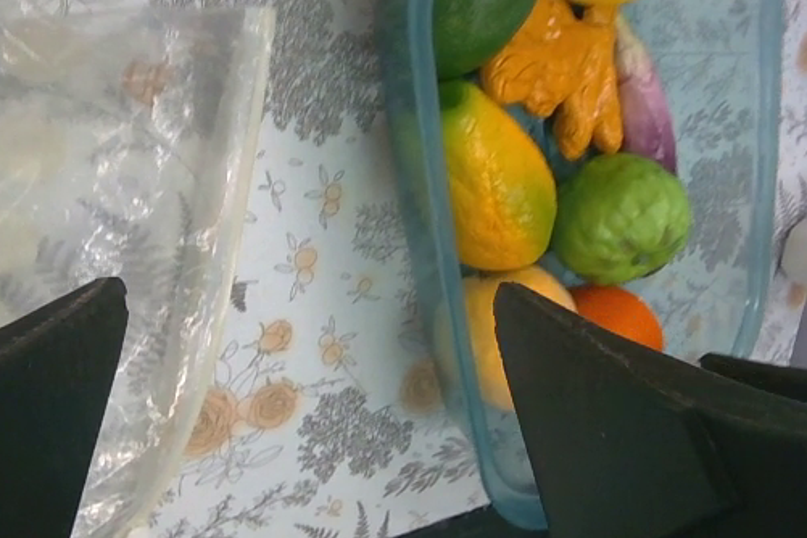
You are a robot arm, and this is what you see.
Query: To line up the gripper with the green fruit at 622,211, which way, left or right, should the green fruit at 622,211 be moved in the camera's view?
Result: left
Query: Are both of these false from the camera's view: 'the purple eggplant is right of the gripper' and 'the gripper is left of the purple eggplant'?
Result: no
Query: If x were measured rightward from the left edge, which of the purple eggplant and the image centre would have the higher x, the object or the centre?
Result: the object
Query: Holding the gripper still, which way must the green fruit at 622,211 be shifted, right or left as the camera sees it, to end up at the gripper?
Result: left
